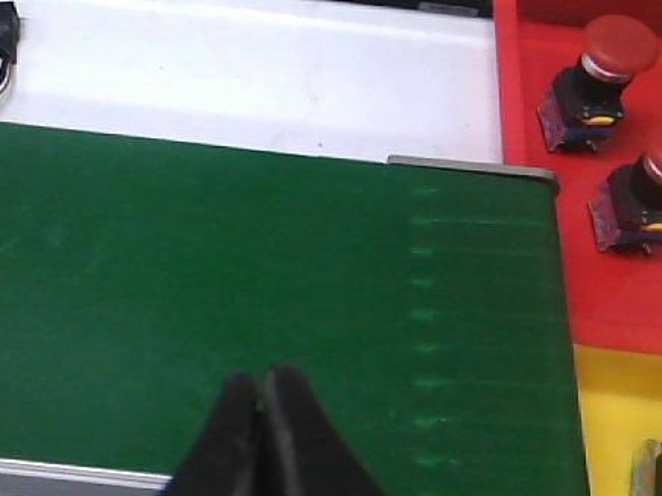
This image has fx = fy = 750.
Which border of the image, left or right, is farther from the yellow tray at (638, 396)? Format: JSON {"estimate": "left"}
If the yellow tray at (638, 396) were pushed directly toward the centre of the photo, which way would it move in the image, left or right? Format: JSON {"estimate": "left"}
